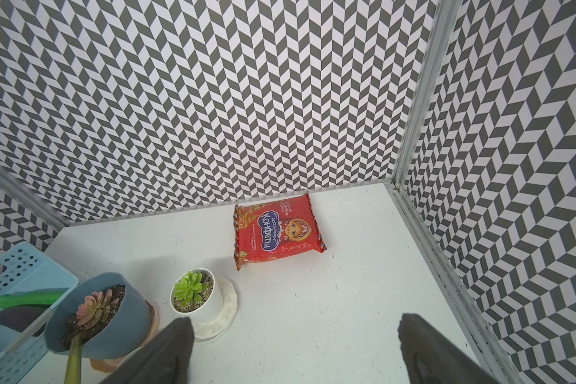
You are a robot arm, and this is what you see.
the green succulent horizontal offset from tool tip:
Left by 18.7 cm
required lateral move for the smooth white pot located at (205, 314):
Left
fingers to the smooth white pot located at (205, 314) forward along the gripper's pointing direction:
22.9 cm
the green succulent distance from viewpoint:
44.4 cm
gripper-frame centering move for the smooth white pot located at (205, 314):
Left by 14.9 cm; down by 30.5 cm
